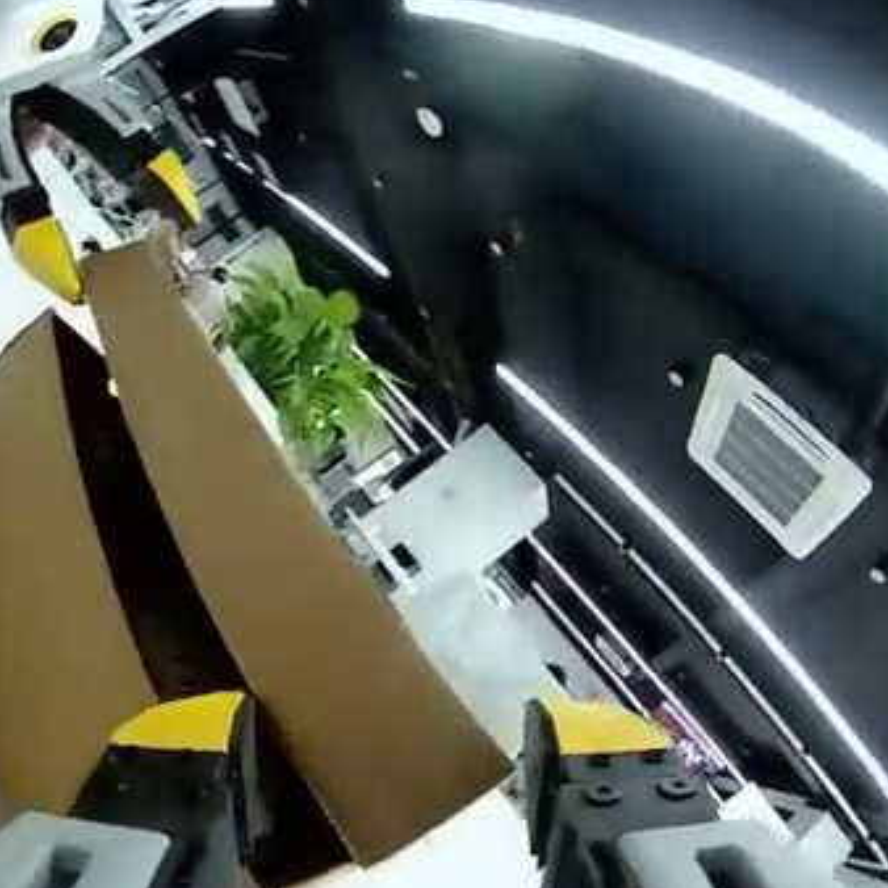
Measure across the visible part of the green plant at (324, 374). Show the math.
Real size ~ 33.3 cm
Edge pixels: (254, 271), (365, 435)
Size in pixels = sqrt((365 - 254)**2 + (435 - 271)**2) = 198 px
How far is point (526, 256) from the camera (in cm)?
340.0
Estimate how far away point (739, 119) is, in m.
1.477
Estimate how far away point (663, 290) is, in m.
2.526
